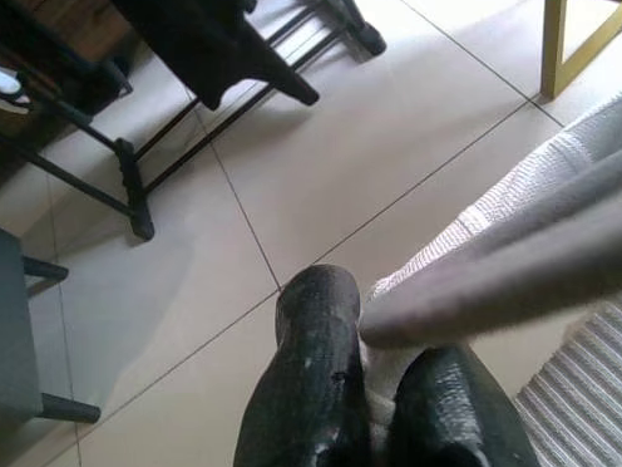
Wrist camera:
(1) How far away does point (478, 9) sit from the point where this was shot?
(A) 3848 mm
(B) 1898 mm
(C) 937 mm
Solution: C
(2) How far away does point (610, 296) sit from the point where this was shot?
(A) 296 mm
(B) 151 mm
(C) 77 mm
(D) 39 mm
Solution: C
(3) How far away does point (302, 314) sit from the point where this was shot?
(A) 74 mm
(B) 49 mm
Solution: A
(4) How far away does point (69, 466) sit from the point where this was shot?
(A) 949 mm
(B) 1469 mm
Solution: A
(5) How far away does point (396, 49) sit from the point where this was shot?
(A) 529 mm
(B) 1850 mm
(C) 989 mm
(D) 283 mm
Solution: C
